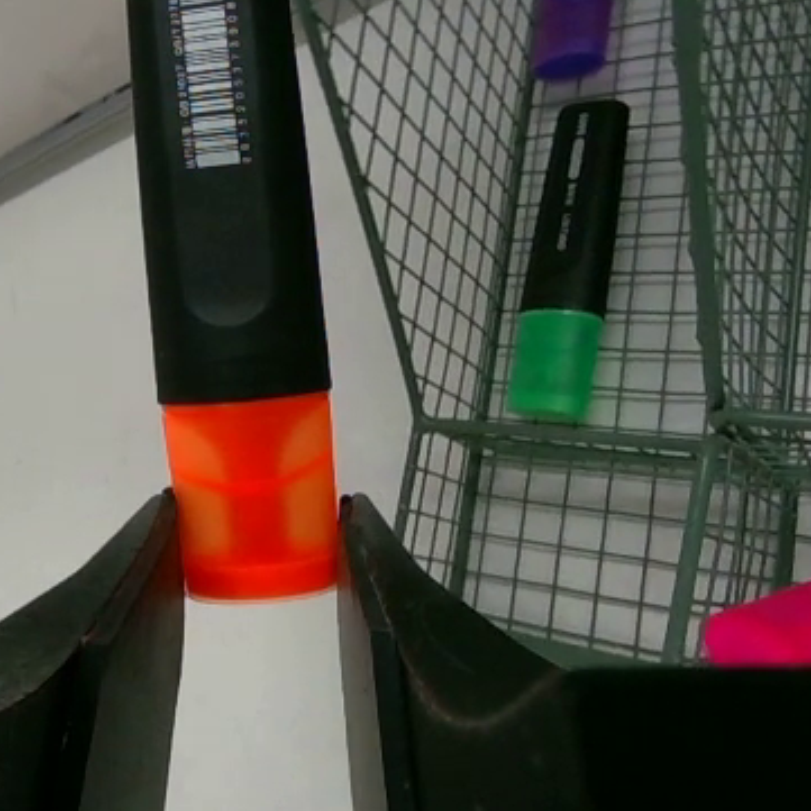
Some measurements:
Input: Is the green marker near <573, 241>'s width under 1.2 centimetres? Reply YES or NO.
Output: NO
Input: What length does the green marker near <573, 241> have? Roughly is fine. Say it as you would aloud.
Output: eleven centimetres
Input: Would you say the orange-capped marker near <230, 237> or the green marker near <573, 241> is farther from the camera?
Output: the green marker
